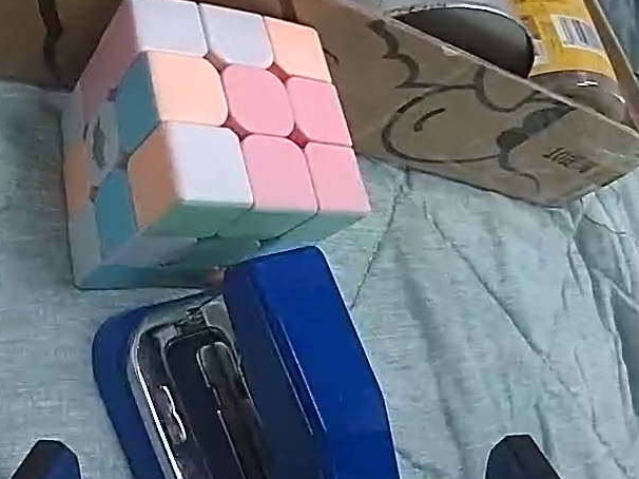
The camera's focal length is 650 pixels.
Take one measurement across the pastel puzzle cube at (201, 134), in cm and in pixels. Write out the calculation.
True span: about 8.5 cm
Edge pixels: (64, 147), (346, 121)
Span in the image = sqrt((346 - 64)^2 + (147 - 121)^2) = 283 px
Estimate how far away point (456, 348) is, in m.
0.280
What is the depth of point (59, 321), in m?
0.180
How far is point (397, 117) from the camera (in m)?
0.263
